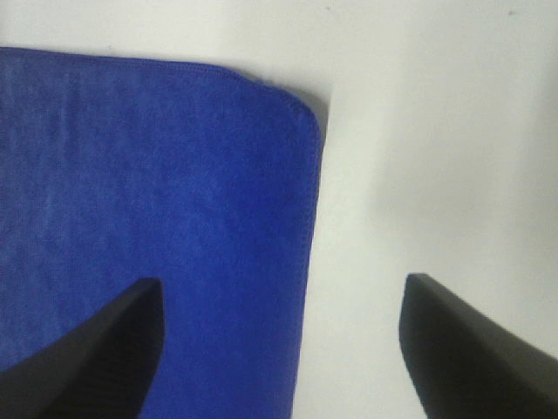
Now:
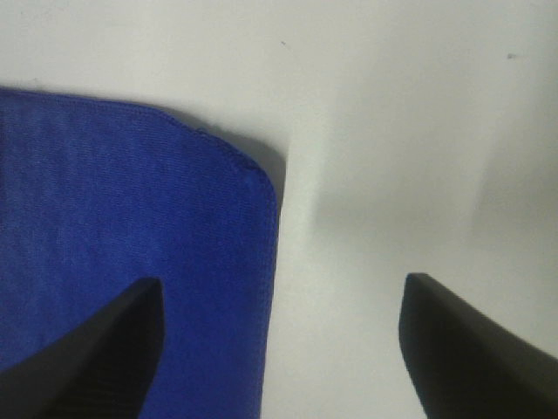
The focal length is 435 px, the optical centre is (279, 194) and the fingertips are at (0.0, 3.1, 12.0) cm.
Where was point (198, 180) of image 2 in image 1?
[253, 126]
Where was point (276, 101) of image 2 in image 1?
[322, 56]
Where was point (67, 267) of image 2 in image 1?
[135, 208]
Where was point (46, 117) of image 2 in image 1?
[119, 78]
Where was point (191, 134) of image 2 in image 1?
[248, 87]
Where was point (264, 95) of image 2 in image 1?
[312, 51]
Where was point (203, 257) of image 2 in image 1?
[256, 190]
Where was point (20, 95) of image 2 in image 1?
[95, 60]
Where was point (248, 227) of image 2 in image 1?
[295, 163]
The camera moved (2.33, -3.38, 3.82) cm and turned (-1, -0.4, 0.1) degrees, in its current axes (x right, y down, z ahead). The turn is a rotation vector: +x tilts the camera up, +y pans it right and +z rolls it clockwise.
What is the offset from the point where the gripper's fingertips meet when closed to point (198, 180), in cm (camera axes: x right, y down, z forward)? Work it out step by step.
In image 1: (253, 126)
Lens distortion: small
Without the rotation = (253, 126) rotated by (1, 0.4, -0.1) degrees = (256, 118)
Disparity in y = 118 − 180 = -62 px
Pixels from centre = 118 − 194 = -76 px
Depth = (focal length × move down − pixels from centre × move ahead) / disparity = (435 × (-3.38) − (-76) × 3.82) / (-62) = (-1470.3 − (-290.32)) / (-62) = -1179.98 / (-62) = 19.0 cm
Right of the camera = (x − centre x) × depth / focal length = (198 − 279) × 19.0 / 435 = -3.5 cm
Down from the camera = (y − centre y) × depth / focal length = (180 − 194) × 19.0 / 435 = -0.6 cm
From the fingertips = (right, down, depth) − fingertips = (-3.5, -0.6, 19.0) − (0.0, 3.1, 12.0) = (-3.5, -3.7, 7.0) cm
Is that point where the fingertips would close? no
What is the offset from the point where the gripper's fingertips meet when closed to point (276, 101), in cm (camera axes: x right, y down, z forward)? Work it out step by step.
In image 1: (322, 56)
Lens distortion: small
Without the rotation = (322, 56) rotated by (1, 0.4, -0.1) degrees = (325, 47)
Disparity in y = 47 − 101 = -54 px
Pixels from centre = 47 − 194 = -147 px
Depth = (focal length × move down − pixels from centre × move ahead) / disparity = (435 × (-3.38) − (-147) × 3.82) / (-54) = (-1470.3 − (-561.54)) / (-54) = -908.76 / (-54) = 16.8 cm
Right of the camera = (x − centre x) × depth / focal length = (276 − 279) × 16.8 / 435 = -0.1 cm
Down from the camera = (y − centre y) × depth / focal length = (101 − 194) × 16.8 / 435 = -3.6 cm
From the fingertips = (right, down, depth) − fingertips = (-0.1, -3.6, 16.8) − (0.0, 3.1, 12.0) = (-0.1, -6.7, 4.8) cm
Is that point where the fingertips would close? no
